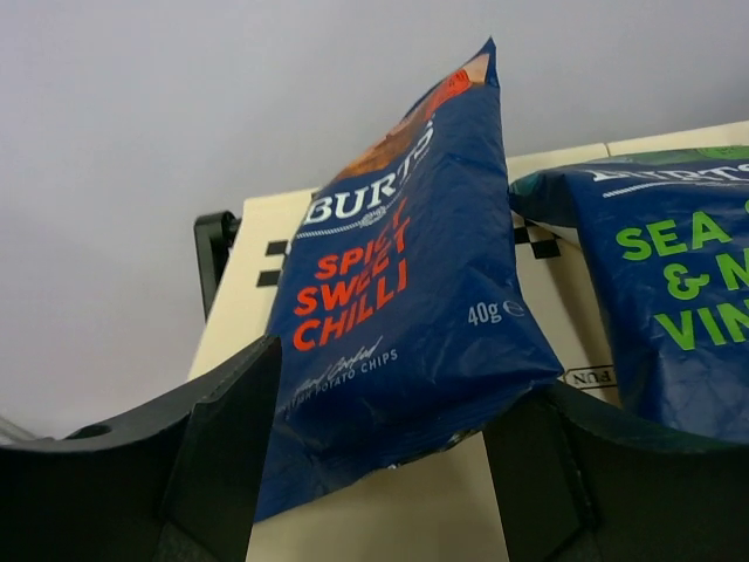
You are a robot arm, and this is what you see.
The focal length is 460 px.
Advance the TCP 20 millimeters along its approach direction: would it remain short of the bag at (657, 221)?
=> yes
Does reaching the bag at (657, 221) mean moving the hand left or right? Tell me briefly.
=> For the bag at (657, 221), it's right.
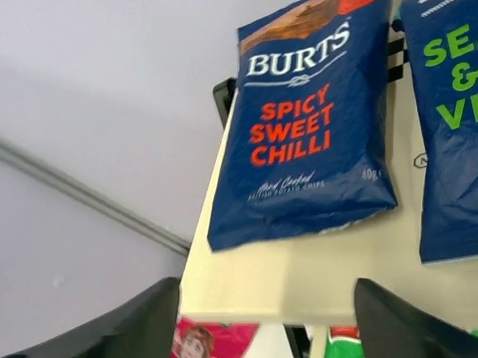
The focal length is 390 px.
Advance the TCP 40 millimeters along its approach direction: would it remain short of the bag at (304, 171)?
=> yes
Does reaching the bag at (304, 171) mean moving the hand left or right? Tell me briefly.
=> For the bag at (304, 171), it's right.
